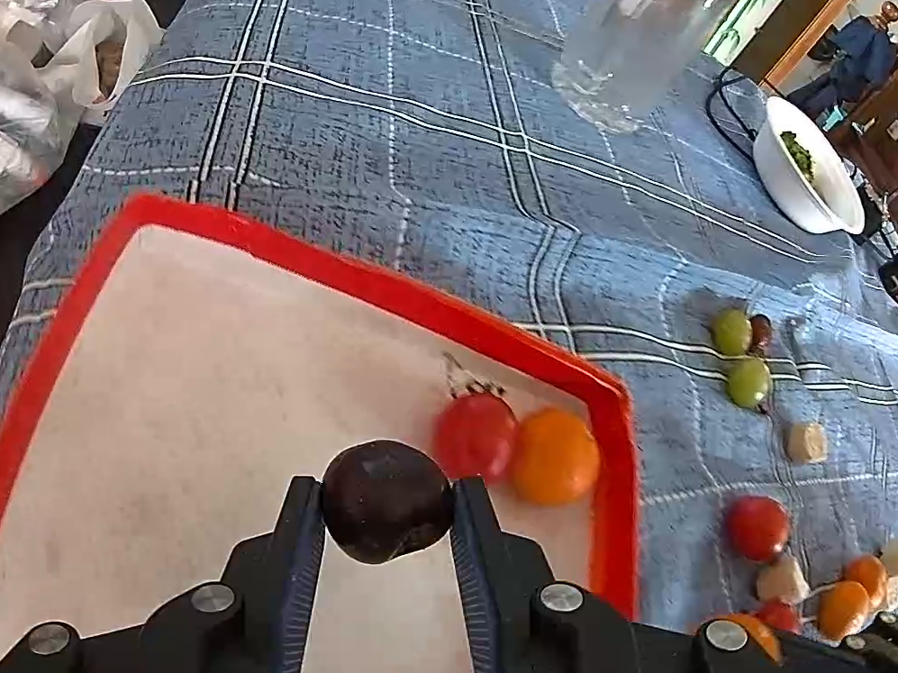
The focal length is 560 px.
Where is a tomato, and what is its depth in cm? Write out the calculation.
Position in the image: (474, 434)
Edges: (433, 427), (515, 439)
Size in pixels = √((515 - 433)² + (439 - 427)²) = 83 px
Actual size ≈ 2.8 cm
Distance = focal length × actual size / size in pixels = 560 × 2.8 / 83 = 18.9 cm
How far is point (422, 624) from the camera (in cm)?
16.7
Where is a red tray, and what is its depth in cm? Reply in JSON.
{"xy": [612, 389], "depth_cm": 20.8}
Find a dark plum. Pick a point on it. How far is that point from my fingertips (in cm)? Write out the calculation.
Where the fingertips would meet: pixel (383, 494), depth ≈ 13.1 cm
Dark plum: pixel (386, 502), depth ≈ 11.0 cm
Forward = object depth - fingertip depth = 11.0 - 13.1 = -2.1 cm
Right of the fingertips ≈ 0.1 cm
Down from the fingertips ≈ -0.4 cm
Straight-line distance = √(forward² + right² + down²) = √((-2.1)² + 0.1² + (-0.4)²) = 2.1 cm
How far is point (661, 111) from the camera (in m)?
0.400
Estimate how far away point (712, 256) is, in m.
0.323
